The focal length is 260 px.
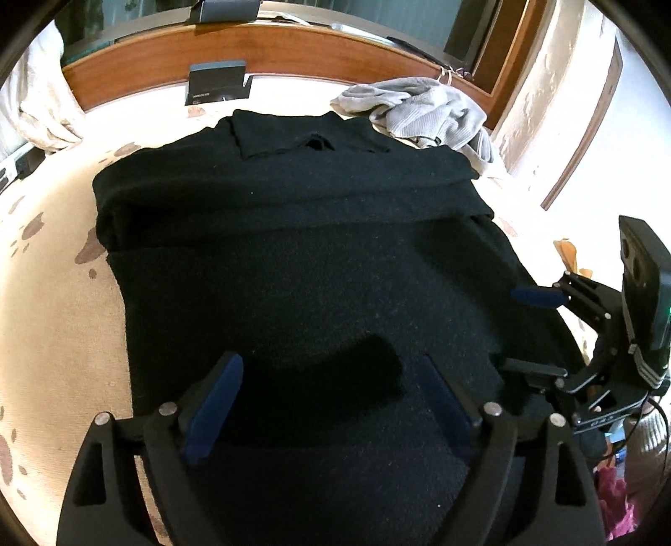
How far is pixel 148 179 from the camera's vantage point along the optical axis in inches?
5.53

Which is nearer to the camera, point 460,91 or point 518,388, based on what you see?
point 518,388

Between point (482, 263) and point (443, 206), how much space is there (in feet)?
0.23

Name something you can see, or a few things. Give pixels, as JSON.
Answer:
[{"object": "cream paw-print bedcover", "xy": [55, 303]}, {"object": "wooden headboard", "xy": [294, 46]}]

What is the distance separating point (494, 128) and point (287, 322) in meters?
0.89

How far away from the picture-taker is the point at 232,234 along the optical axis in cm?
15.1

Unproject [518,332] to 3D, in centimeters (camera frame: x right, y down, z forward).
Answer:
(15.0, 3.8, 16.3)

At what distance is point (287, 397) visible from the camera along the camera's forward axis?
0.11 meters

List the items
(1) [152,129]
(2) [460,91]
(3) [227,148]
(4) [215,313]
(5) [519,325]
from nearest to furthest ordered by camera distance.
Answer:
(4) [215,313] < (5) [519,325] < (3) [227,148] < (1) [152,129] < (2) [460,91]

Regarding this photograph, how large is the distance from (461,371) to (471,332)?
0.03 metres

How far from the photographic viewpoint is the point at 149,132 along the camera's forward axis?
0.811 feet

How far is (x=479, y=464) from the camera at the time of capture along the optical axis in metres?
0.05

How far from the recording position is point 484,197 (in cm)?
32.9

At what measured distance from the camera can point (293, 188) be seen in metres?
0.17

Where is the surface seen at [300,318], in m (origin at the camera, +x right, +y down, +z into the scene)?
(-0.016, 0.017, 0.135)

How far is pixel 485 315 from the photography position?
0.542 ft

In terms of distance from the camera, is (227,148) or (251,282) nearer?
(251,282)

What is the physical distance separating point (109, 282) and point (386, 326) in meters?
0.18
